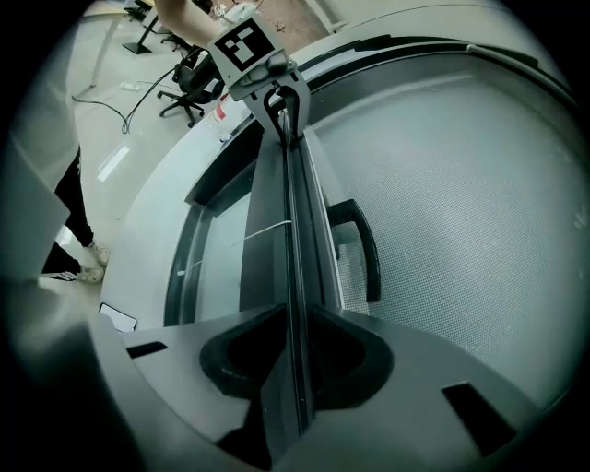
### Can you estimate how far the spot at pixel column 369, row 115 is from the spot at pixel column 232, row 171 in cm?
The spot at pixel column 232, row 171 and the spot at pixel column 369, row 115 sit about 52.2cm from each other.

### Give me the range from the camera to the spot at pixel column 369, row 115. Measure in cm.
As far as I can tell, the spot at pixel column 369, row 115 is 26.0cm from the camera.

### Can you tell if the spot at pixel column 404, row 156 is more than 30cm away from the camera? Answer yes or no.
No

